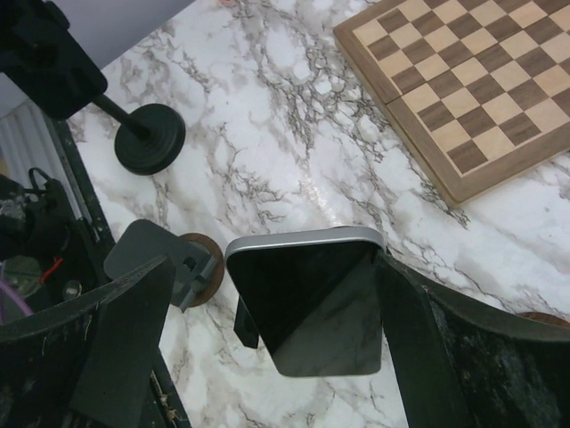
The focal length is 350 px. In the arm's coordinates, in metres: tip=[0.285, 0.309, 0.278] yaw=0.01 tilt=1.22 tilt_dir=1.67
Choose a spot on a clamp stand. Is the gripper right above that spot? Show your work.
Clamp stand: pixel (151, 134)
Where the gripper would land: (282, 269)
Gap right in the image ~ -0.251 m
Gap up in the image ~ 0.249 m
Image right, in the arm's axes = (cos(yaw), sin(yaw)) = (cos(0.01), sin(0.01)) = (1.000, 0.010)
Image up, in the arm's axes = (-sin(yaw), cos(yaw)) = (-0.010, 1.000)
Move = gap right * image right + gap up * image up = -0.251 * (1.000, 0.010) + 0.249 * (-0.010, 1.000) = (-0.253, 0.246) m
Goal = tip + move = (0.285, 0.309) + (-0.253, 0.246) = (0.032, 0.555) m
Length of the move = sqrt((-0.253)**2 + 0.246**2) = 0.353 m
Lined up (within 0.02 m)? 0.353 >= 0.02, so no
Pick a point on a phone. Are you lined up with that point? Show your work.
Phone: pixel (305, 287)
Where the gripper would land: (282, 269)
Gap right in the image ~ 0.008 m
Gap up in the image ~ -0.007 m
Image right, in the arm's axes = (cos(yaw), sin(yaw)) = (cos(0.01), sin(0.01)) = (1.000, 0.010)
Image up, in the arm's axes = (-sin(yaw), cos(yaw)) = (-0.010, 1.000)
Move = gap right * image right + gap up * image up = 0.008 * (1.000, 0.010) + (-0.007) * (-0.010, 1.000) = (0.008, -0.007) m
Goal = tip + move = (0.285, 0.309) + (0.008, -0.007) = (0.293, 0.302) m
Length of the move = sqrt(0.008**2 + (-0.007)**2) = 0.011 m
Lined up (within 0.02 m)? 0.011 < 0.02, so yes
